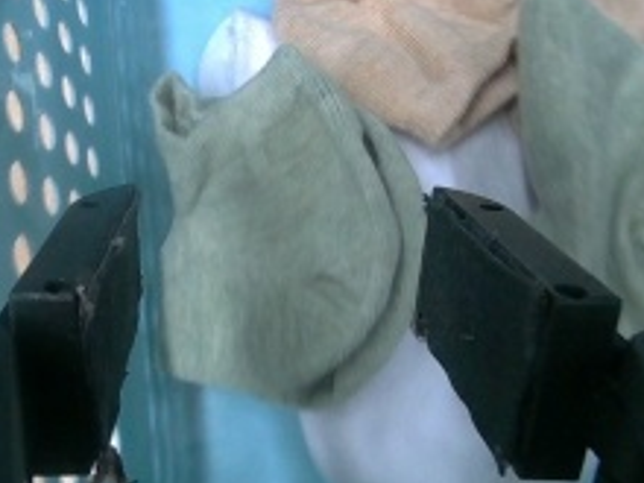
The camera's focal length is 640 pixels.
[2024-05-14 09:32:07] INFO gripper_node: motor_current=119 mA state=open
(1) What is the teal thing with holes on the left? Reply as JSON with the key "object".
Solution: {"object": "plastic basket"}
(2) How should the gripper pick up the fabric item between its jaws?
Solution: Close the jaws gently on the soft fabric and lift it slowly so nothing else comes up with it.
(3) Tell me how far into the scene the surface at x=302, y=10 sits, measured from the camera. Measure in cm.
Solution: 17.9 cm.
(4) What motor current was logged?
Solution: 119 mA
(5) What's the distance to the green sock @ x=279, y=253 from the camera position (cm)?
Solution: 14.7 cm.
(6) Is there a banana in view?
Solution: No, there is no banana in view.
